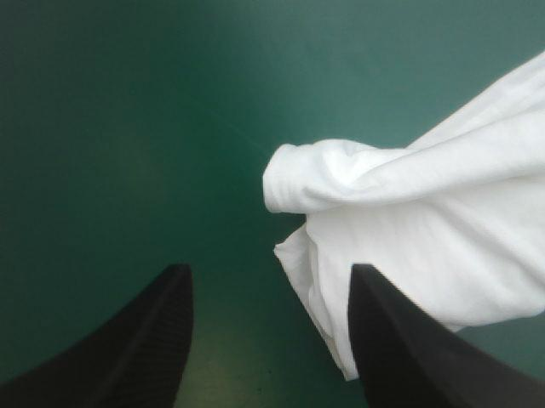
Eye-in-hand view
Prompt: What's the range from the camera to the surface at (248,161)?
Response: approx. 30.6 cm

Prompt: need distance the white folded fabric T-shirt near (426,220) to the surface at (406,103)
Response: approx. 7.9 cm

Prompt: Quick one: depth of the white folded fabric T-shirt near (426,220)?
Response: approx. 26.5 cm

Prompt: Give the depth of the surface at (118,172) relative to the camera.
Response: approx. 33.3 cm

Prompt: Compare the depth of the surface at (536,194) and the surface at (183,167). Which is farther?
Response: the surface at (183,167)

